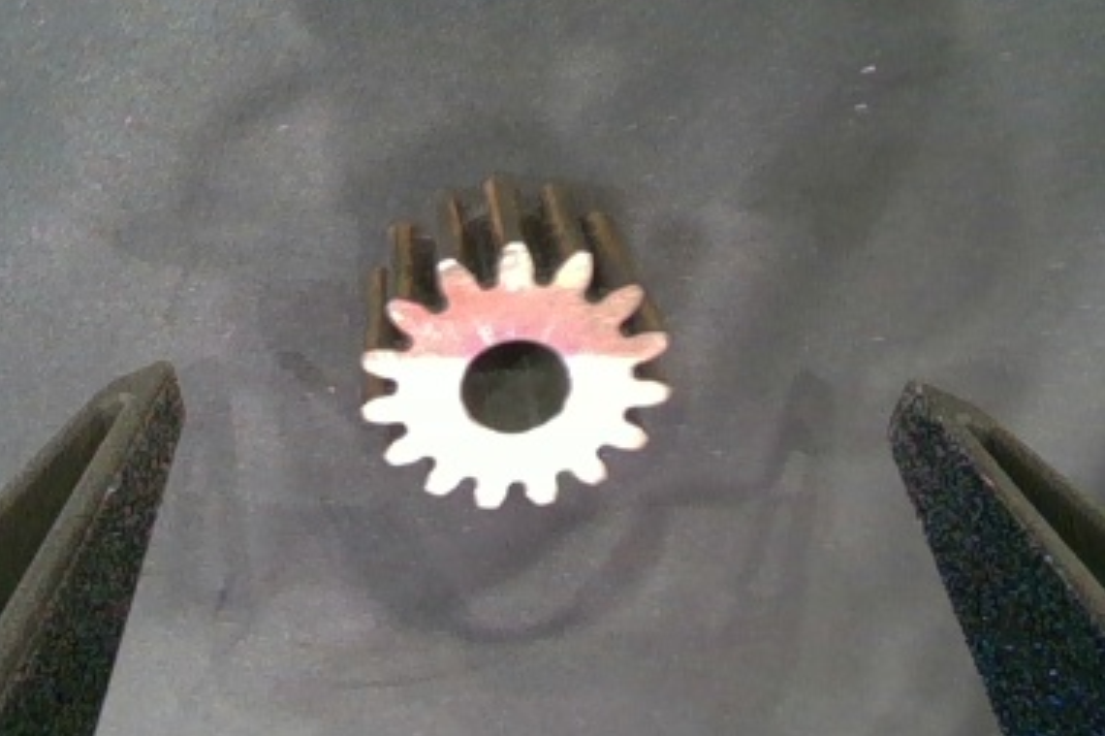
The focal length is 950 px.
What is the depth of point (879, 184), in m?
0.138
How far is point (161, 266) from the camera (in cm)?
13.9
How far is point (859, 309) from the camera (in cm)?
15.0
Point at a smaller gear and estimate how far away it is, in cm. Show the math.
Location: (513, 318)
Opposite edges: (368, 418), (633, 285)
Size in the image = sqrt((633 - 368)**2 + (418 - 285)**2) = 297 px
True size ~ 3.9 cm
Distance from the camera = focal length * true size / size in the image = 950 * 3.9 / 297 = 12.5 cm
